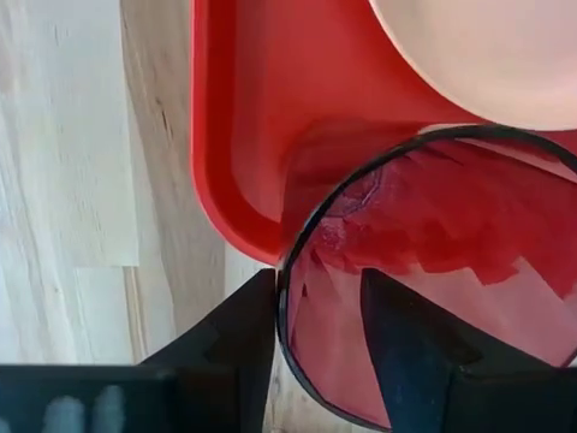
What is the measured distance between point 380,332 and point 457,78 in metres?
0.181

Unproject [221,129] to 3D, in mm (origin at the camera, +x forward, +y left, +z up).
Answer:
(226, 39, 51)

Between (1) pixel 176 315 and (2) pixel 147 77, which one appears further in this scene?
(1) pixel 176 315

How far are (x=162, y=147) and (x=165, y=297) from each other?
0.342 ft

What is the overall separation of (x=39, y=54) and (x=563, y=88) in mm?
301

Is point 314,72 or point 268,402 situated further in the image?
point 268,402

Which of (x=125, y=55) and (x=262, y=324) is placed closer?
(x=262, y=324)

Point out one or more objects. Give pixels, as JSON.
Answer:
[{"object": "cup", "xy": [464, 251]}]

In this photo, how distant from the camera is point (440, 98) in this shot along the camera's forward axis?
242 millimetres

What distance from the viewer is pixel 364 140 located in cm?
24.6

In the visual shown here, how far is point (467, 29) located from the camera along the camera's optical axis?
0.733 feet

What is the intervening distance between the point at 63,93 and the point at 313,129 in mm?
146

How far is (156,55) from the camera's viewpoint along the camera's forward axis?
21.9 cm

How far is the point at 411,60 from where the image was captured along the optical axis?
0.202m

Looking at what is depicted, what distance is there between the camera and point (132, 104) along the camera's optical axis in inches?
8.92

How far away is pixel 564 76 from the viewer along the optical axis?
231 millimetres

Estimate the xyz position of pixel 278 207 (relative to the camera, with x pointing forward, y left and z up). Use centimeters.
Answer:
(25.4, 0.7, 0.6)

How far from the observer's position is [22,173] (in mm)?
233
